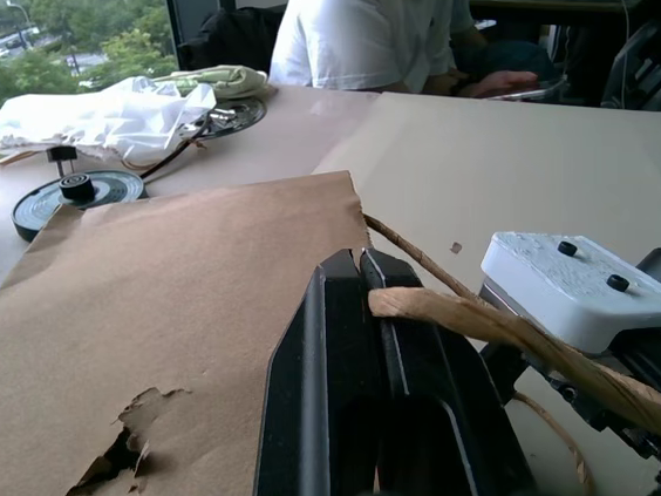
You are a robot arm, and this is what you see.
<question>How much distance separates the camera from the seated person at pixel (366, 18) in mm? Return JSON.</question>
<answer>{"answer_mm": 800}</answer>
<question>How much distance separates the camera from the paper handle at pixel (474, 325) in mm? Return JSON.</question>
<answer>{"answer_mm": 65}</answer>
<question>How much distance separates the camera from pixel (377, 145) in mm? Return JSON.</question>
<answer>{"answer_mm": 548}</answer>
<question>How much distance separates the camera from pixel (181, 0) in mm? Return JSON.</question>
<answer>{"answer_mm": 961}</answer>
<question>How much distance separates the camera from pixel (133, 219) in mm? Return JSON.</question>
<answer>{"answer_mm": 202}</answer>
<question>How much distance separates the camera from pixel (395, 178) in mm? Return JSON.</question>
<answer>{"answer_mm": 475}</answer>
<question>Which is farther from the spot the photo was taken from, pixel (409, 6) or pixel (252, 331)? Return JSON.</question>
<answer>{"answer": "pixel (409, 6)"}</answer>
